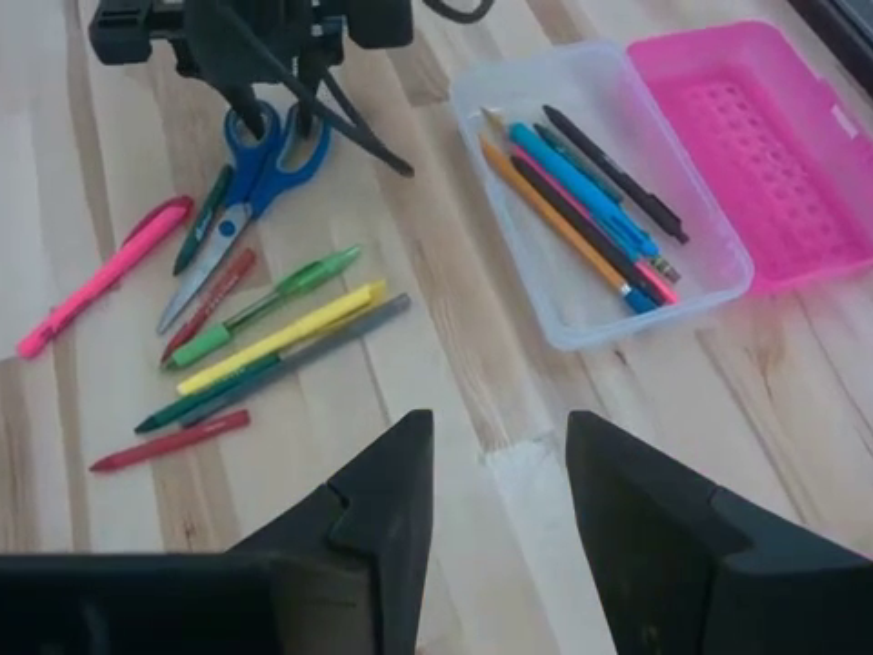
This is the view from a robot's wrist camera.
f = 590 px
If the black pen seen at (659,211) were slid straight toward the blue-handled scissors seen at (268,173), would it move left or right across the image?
Left
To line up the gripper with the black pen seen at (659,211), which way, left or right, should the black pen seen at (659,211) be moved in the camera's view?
Left
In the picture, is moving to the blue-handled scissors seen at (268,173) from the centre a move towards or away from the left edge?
Towards
